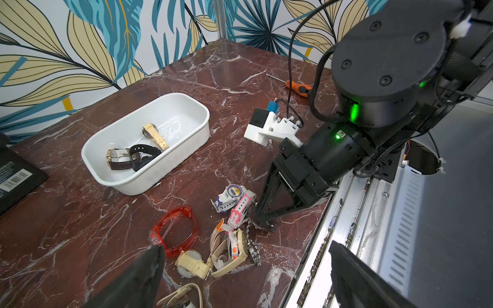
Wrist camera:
If the hand keeps moving straight where it points, how far until the fingertips are level with the red translucent watch in m?
About 0.171 meters.
Does the red translucent watch lie on the left-hand or right-hand side of the gripper?
Left.
